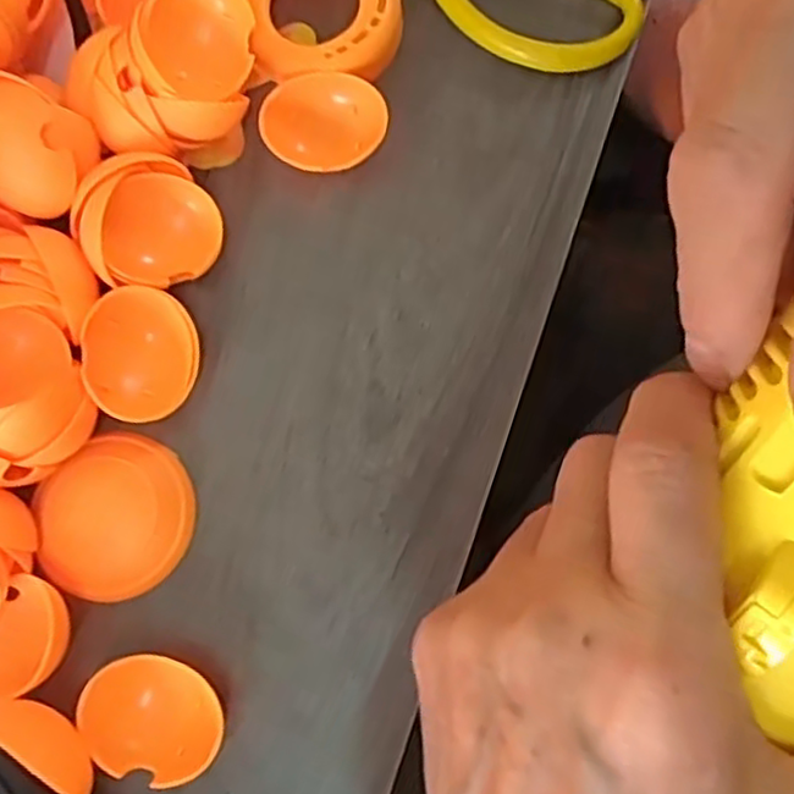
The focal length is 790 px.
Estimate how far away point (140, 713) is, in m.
0.24
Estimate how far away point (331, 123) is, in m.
0.28
